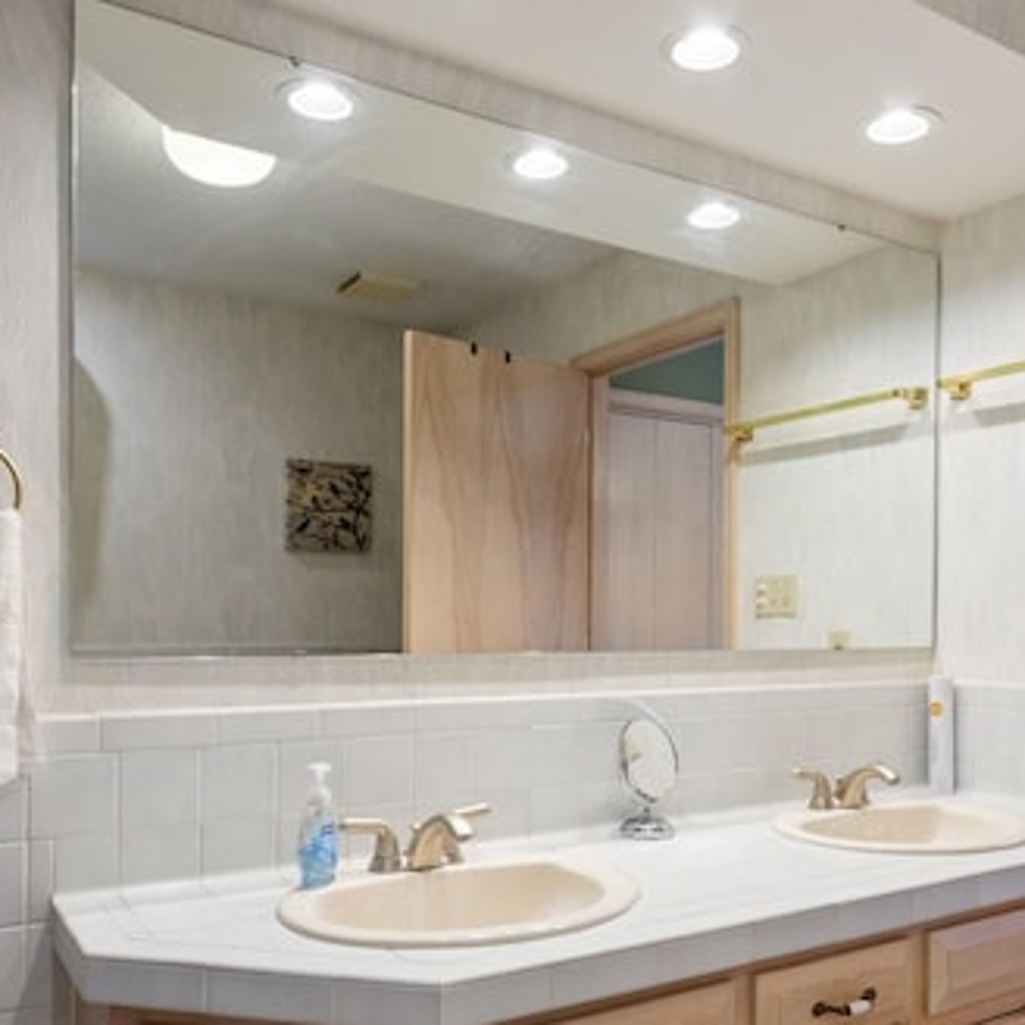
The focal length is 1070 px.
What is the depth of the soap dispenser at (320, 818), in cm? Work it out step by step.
Edges: (317, 762), (317, 888)
Physical size ≈ 18.1 cm
Apparent size = 888 - 762 = 126 px
Distance from the camera = focal length · physical size / apparent size = 1070 · 18.1 / 126 = 153.7 cm
